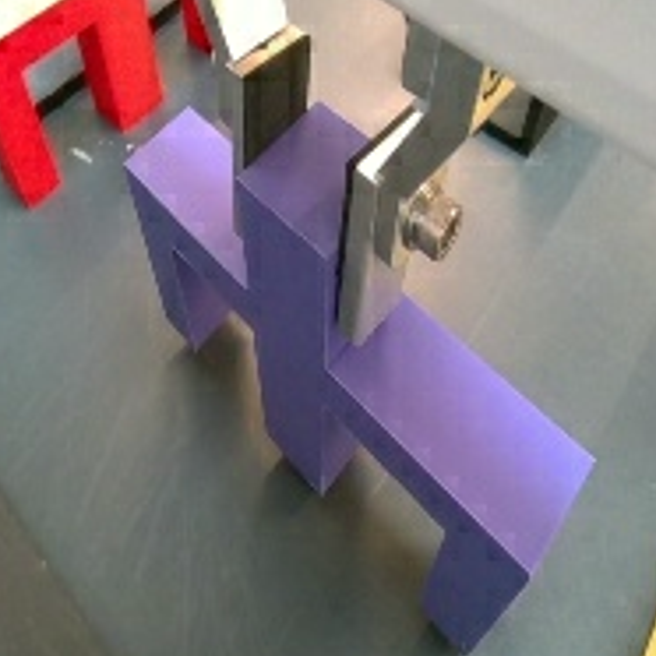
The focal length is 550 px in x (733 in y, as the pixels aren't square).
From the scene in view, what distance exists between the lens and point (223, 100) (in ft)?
0.493

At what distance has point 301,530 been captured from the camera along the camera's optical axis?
208 mm

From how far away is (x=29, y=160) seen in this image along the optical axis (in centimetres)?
27.4

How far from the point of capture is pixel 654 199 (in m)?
0.299

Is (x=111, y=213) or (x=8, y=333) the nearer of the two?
(x=8, y=333)

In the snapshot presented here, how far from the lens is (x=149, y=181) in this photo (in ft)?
0.654

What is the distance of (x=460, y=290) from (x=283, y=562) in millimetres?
128

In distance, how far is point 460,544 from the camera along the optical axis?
158mm

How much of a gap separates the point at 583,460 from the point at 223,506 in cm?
12.7

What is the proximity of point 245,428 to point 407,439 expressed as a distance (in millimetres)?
93

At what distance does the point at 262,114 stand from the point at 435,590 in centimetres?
12.9

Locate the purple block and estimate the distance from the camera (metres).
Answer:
(329, 354), 0.161 metres

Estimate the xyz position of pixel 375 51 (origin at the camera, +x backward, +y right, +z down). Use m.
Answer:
(-0.357, 0.029, -0.130)

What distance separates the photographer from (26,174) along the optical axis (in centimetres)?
27.6

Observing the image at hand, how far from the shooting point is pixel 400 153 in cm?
11.7

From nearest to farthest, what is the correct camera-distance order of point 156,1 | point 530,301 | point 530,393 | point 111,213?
point 530,393 → point 530,301 → point 111,213 → point 156,1

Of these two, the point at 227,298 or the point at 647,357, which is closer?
the point at 227,298

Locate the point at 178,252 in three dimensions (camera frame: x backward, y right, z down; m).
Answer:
(-0.208, -0.057, -0.022)
